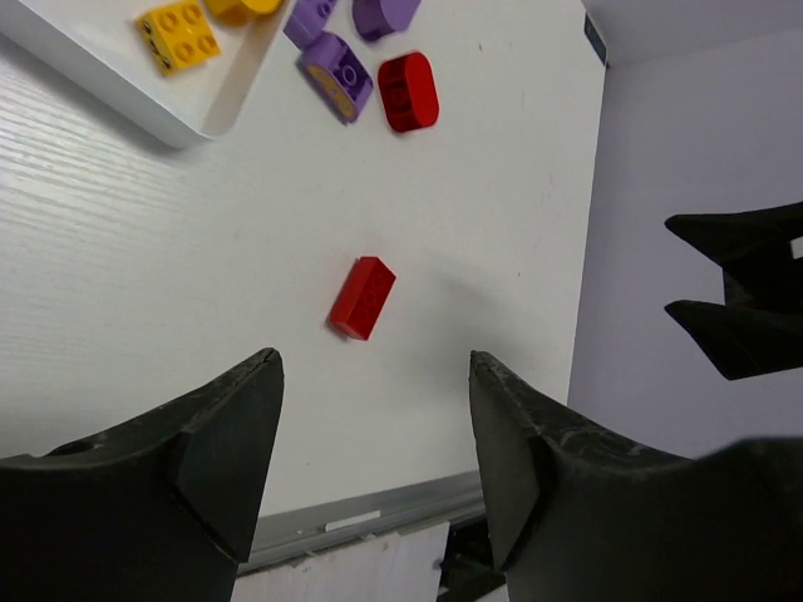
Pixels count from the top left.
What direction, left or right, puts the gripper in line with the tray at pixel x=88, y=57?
From what I can see, left.
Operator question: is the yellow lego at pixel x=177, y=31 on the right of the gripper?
no
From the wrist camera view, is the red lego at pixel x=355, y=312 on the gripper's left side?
yes
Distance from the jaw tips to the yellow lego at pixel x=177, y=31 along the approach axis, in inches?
I'd say 8.2 in.
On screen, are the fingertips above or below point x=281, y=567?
The fingertips appear above point x=281, y=567 in the shot.
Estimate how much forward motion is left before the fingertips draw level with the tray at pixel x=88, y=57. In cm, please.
15.2 cm forward.
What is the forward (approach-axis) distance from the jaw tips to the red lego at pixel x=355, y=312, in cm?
I'd say 16.7 cm.
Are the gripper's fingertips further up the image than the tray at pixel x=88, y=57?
No.
